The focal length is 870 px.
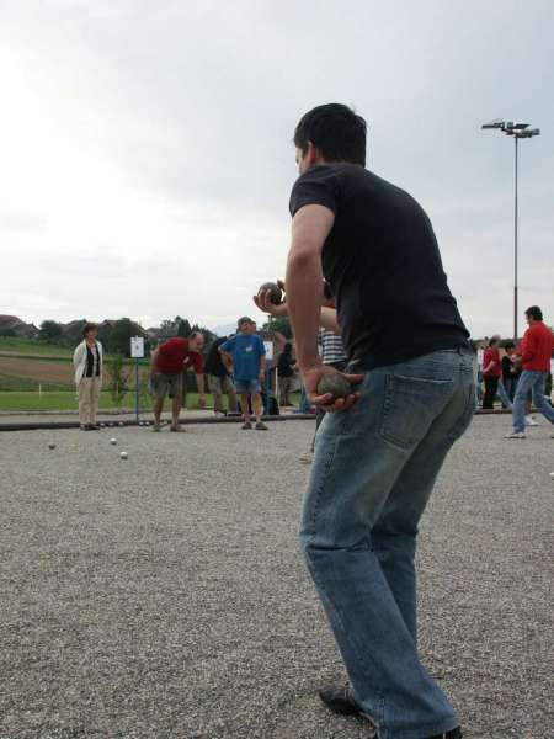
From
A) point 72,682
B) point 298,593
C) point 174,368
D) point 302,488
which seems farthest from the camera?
point 174,368

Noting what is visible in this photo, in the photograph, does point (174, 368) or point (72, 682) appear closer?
point (72, 682)

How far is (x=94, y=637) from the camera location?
344 cm

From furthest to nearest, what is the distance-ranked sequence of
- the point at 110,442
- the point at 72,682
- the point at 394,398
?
the point at 110,442 > the point at 72,682 > the point at 394,398

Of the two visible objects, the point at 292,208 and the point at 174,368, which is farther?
the point at 174,368

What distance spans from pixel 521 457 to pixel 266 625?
777cm

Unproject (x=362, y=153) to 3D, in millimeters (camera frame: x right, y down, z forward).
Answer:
(265, -670, 2703)

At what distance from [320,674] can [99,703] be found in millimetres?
774

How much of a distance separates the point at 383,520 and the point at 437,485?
552cm

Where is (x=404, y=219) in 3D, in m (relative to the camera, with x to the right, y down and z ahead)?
(0.37, -0.43, 2.53)

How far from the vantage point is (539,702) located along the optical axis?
282 cm

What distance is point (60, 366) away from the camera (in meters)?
55.8

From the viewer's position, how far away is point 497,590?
14.0 feet

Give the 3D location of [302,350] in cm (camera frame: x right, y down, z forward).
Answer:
(7, -5, 246)

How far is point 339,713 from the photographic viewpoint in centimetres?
274

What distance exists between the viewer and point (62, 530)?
5.62m

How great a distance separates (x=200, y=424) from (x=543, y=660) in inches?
563

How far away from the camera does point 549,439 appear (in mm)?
13781

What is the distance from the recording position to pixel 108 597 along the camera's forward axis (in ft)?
13.1

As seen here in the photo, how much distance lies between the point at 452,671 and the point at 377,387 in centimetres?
128

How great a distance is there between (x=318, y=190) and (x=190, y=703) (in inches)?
65.1

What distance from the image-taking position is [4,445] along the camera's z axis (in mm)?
12203

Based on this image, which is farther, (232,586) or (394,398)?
(232,586)
